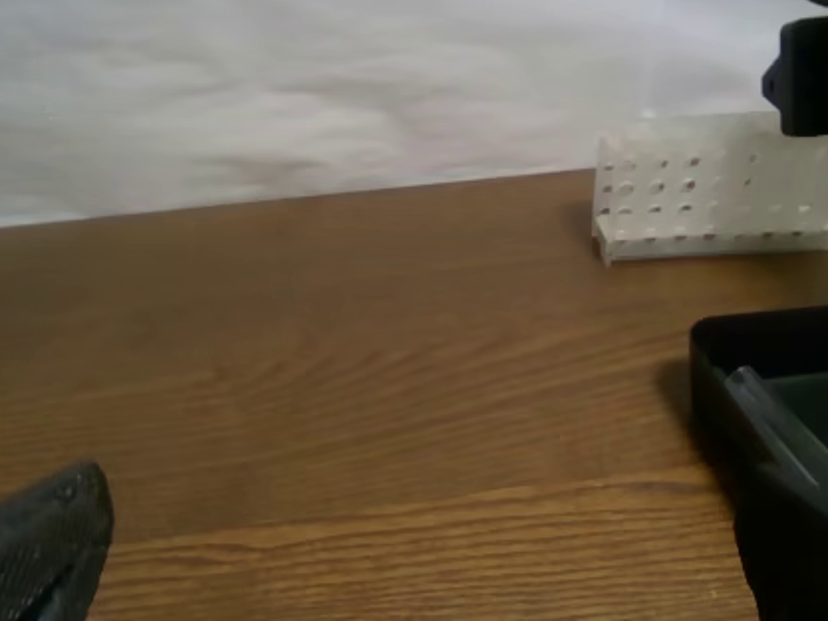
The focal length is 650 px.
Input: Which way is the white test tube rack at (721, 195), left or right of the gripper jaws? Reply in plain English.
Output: The answer is right.
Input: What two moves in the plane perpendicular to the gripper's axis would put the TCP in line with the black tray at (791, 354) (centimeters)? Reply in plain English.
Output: To center the black tray at (791, 354) on the tool axis, the gripper moves 19.1 cm right and 12.8 cm down.
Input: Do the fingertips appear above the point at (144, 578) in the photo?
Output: Yes.
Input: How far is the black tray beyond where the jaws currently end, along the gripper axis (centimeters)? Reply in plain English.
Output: Still 23.7 cm.
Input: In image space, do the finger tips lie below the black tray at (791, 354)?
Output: Yes.
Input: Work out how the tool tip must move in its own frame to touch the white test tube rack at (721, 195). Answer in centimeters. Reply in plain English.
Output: Go 19.6 cm right, 8.9 cm down and 38.3 cm forward.
